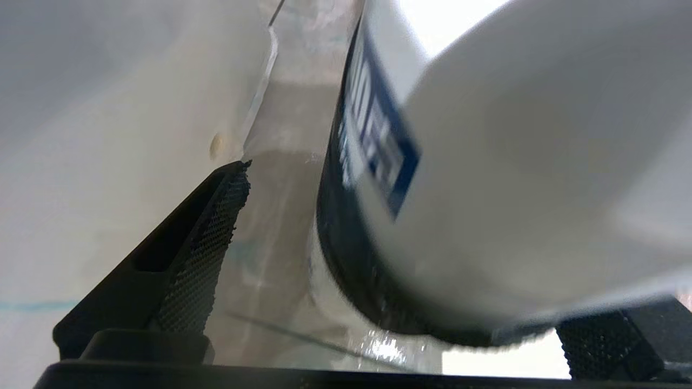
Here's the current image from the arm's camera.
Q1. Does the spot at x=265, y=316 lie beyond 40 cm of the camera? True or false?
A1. False.

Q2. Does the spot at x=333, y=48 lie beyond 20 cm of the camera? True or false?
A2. True.

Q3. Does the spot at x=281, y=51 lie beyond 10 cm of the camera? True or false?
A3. True.

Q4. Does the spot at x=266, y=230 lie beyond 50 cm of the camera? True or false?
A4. False.

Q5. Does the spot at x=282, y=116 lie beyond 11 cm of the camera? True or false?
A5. True.

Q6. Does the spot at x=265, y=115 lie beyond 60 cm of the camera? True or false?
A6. False.

